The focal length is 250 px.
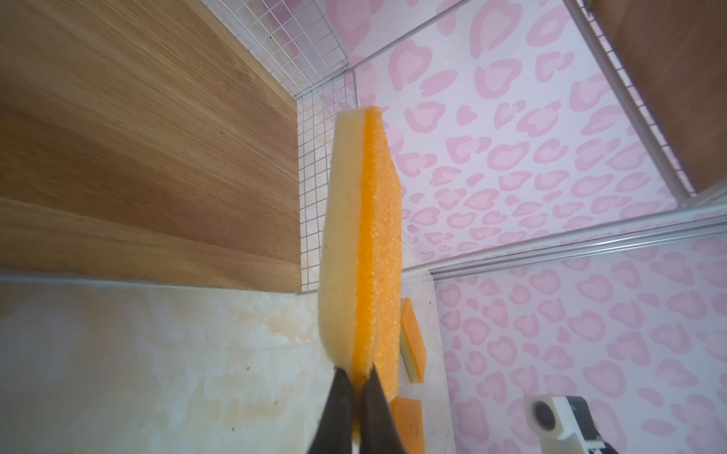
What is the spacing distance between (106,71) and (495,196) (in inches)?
24.93

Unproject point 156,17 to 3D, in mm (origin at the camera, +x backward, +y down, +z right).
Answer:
(-151, -117, -117)

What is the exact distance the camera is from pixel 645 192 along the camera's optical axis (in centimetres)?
55.4

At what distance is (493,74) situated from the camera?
0.376 metres

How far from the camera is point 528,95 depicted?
39.7 centimetres

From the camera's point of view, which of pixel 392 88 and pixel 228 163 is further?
pixel 392 88

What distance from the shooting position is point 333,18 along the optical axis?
0.326m

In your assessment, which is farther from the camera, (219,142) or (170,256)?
(219,142)

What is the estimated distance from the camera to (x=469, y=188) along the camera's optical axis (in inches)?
21.97

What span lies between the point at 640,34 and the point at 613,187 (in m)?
0.588

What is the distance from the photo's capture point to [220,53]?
191 millimetres

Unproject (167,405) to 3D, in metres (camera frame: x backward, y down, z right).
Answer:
(-0.125, 0.083, -0.092)

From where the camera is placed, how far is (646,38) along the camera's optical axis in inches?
4.93

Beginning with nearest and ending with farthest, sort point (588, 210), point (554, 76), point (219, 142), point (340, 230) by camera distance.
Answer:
point (340, 230) < point (219, 142) < point (554, 76) < point (588, 210)

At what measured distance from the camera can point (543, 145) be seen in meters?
0.469

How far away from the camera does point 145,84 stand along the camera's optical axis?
0.137 meters

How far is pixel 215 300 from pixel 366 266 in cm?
12.1

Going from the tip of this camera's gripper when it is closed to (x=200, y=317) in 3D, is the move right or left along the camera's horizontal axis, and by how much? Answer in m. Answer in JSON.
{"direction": "left", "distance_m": 0.089}

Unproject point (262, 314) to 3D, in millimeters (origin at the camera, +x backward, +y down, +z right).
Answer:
(-189, 61, -68)

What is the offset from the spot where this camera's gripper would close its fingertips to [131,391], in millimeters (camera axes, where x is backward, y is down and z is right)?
(-20, 19, -100)

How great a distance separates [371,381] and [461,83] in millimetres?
425

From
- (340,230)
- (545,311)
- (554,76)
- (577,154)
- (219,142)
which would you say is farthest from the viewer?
(545,311)

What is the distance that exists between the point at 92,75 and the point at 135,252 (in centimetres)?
7.8

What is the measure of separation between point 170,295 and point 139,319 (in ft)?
0.056

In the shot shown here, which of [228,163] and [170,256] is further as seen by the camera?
[228,163]

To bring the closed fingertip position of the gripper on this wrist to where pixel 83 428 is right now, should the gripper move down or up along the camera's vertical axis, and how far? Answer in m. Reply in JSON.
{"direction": "down", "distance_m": 0.023}

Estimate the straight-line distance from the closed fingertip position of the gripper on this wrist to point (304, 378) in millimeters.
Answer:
143
